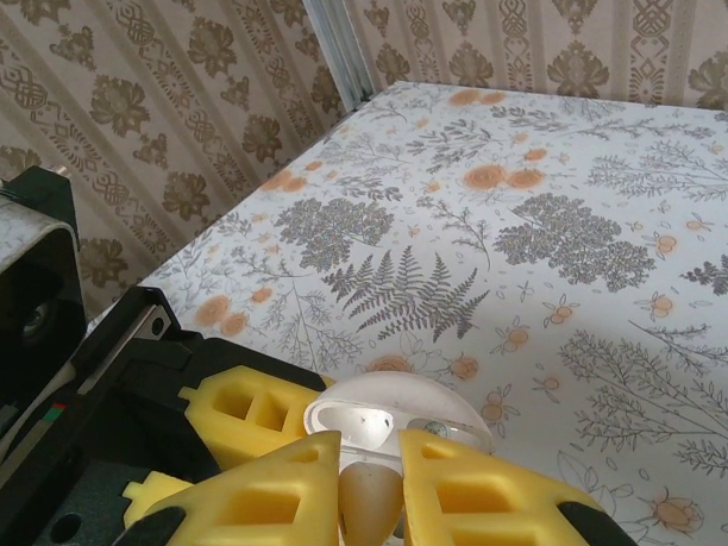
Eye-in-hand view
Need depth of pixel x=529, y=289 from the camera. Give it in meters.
0.353 meters.

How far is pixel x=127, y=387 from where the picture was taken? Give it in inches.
Pixel x=127, y=387 sits about 4.9 inches away.

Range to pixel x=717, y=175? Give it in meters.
Pixel x=717, y=175 sits about 0.366 meters away.

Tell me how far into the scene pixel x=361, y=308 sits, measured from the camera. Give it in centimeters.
That's 40.2 centimeters.

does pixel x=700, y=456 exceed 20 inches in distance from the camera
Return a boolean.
False

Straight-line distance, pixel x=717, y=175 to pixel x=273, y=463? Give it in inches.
Best guess: 16.9 inches.

